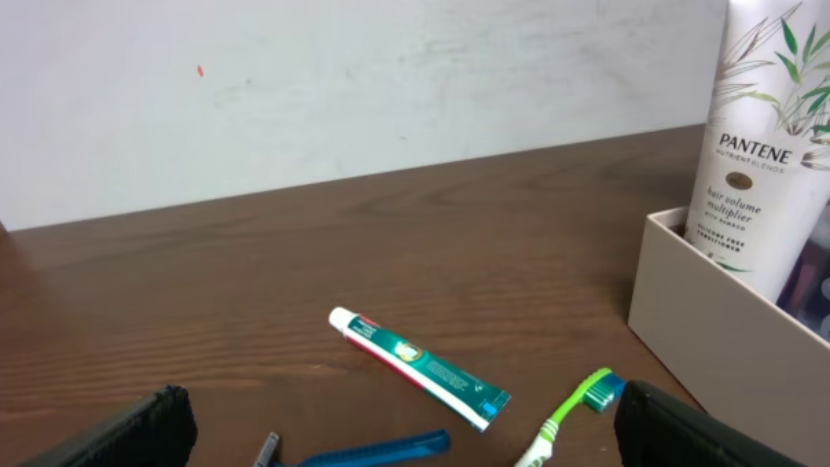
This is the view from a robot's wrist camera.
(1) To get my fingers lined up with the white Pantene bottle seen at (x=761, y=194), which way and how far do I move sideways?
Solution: Should be 17.8 cm right.
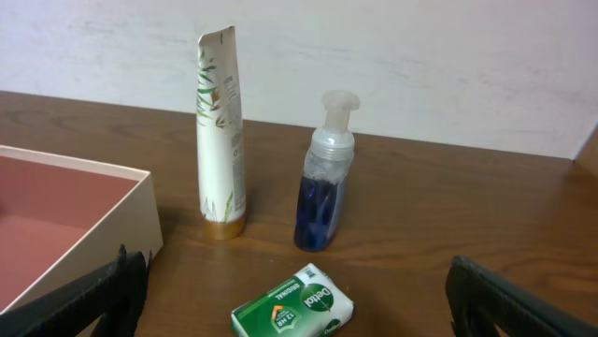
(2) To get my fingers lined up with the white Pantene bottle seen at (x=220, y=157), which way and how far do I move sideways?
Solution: Should be 7.0 cm left.
